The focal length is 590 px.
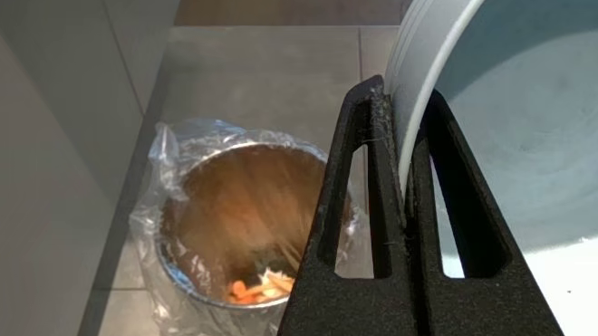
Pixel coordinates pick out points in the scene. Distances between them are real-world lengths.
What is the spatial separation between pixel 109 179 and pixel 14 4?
30.1 cm

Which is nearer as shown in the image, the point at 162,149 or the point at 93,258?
the point at 162,149

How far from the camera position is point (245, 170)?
670mm

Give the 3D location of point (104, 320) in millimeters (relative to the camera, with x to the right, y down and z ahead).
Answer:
(-270, 212, 856)

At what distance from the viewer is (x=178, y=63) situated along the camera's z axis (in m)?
1.155

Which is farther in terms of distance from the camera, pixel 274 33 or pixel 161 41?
pixel 274 33

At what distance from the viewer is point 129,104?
88.0 cm

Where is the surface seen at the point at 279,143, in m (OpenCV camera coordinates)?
(-0.021, -0.027, 0.648)

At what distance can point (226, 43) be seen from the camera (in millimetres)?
1191

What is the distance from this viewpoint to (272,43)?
1188mm

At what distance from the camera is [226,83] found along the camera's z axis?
1.119 m

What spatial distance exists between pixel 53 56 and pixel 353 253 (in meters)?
0.385

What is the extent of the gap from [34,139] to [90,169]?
141mm

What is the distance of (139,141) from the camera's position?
1.030 metres

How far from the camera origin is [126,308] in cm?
86.4

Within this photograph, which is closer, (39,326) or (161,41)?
(39,326)

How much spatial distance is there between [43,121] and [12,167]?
0.076 meters

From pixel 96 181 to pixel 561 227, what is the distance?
65.8cm

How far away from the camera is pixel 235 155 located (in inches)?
25.66

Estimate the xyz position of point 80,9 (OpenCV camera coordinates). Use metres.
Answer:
(-0.260, -0.189, 0.706)

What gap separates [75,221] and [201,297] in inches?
9.96

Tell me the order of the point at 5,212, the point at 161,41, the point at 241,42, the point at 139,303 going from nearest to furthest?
1. the point at 5,212
2. the point at 139,303
3. the point at 161,41
4. the point at 241,42

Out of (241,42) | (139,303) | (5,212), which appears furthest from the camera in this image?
(241,42)
